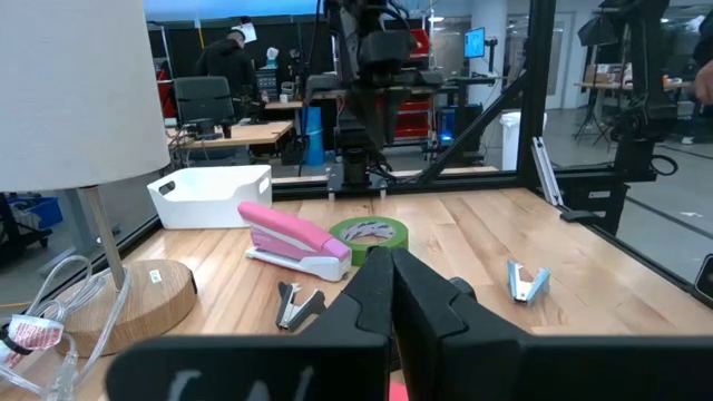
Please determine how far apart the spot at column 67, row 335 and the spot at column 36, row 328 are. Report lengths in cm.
2.5 centimetres
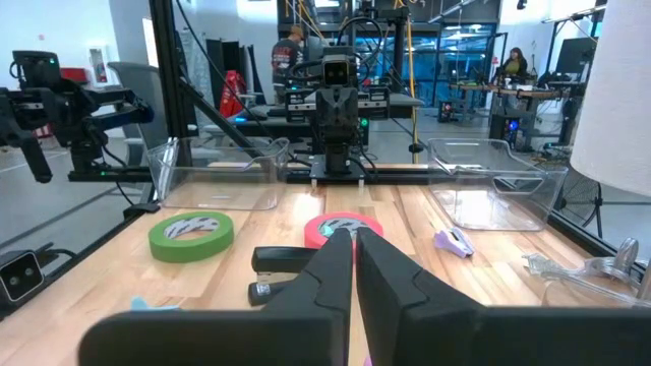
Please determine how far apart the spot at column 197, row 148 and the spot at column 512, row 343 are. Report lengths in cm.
81.4 centimetres
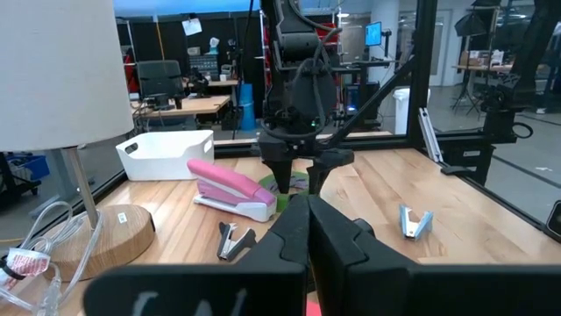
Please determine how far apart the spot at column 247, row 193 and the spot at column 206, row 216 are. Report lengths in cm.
8.9 centimetres
